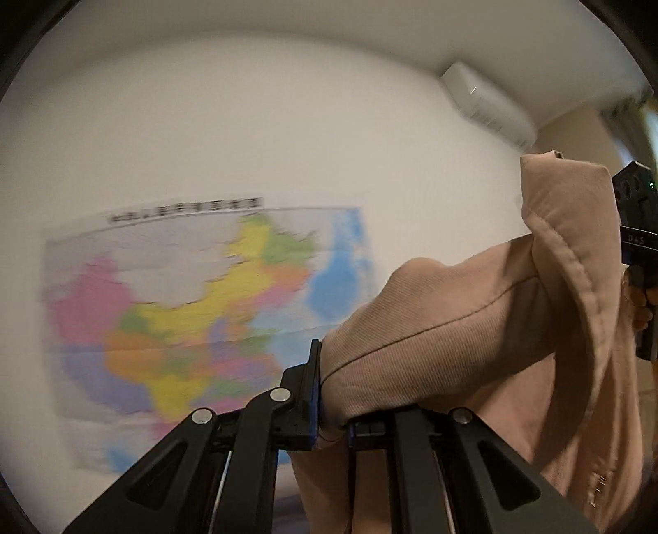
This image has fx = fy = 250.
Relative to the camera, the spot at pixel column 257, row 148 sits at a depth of 0.578m.
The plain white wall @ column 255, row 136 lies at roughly 0.584m from the camera.
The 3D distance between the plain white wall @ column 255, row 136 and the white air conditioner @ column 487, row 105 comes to 1.190m.
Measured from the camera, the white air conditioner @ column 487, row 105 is 0.893m away.
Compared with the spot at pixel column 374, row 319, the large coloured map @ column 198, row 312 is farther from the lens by 0.372m.
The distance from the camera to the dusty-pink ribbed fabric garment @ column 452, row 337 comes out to 0.064m.
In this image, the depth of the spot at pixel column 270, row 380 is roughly 0.477m.
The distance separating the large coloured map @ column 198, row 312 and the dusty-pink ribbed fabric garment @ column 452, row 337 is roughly 0.496m.
